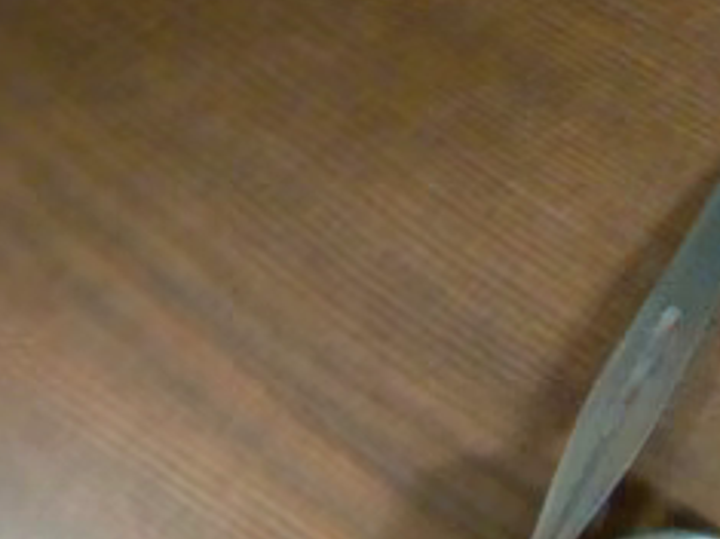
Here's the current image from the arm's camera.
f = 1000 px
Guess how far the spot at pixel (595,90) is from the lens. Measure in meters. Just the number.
0.179
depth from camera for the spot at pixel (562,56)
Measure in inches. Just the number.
7.2
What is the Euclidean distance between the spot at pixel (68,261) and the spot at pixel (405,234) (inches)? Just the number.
2.8
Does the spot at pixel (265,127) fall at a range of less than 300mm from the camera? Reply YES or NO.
YES
